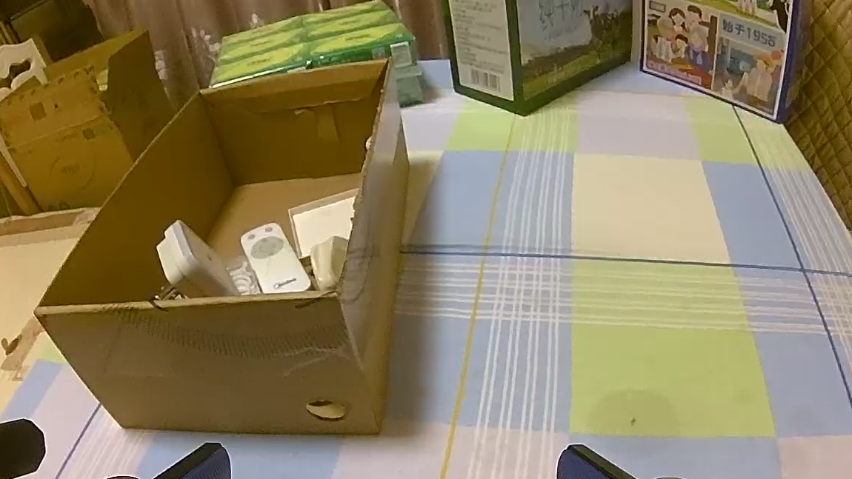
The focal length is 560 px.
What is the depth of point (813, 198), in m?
0.460
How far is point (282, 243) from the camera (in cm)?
50.1
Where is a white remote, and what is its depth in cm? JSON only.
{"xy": [278, 269], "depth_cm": 47.6}
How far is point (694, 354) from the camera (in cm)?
36.5
